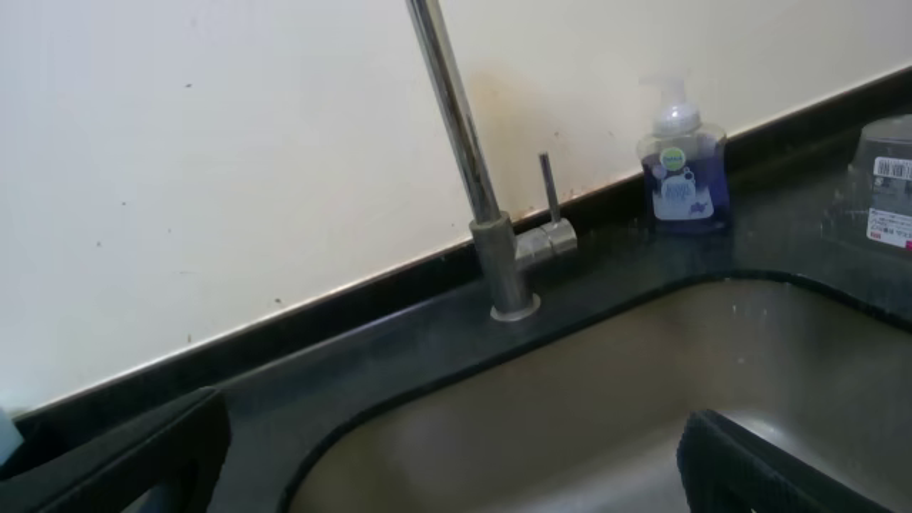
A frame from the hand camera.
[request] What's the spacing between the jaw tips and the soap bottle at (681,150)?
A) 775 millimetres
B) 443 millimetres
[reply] B
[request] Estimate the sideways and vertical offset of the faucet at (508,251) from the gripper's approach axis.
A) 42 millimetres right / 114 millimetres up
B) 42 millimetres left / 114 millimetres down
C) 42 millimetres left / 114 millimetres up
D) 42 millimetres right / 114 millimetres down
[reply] D
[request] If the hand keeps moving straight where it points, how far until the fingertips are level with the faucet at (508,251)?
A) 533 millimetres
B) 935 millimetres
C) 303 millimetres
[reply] C
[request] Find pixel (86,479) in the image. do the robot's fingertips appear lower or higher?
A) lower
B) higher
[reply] B
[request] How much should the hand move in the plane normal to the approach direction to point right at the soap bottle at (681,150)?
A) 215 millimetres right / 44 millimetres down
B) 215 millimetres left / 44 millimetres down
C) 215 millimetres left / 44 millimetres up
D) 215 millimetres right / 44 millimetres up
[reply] A
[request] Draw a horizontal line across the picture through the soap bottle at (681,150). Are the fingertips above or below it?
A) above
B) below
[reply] B
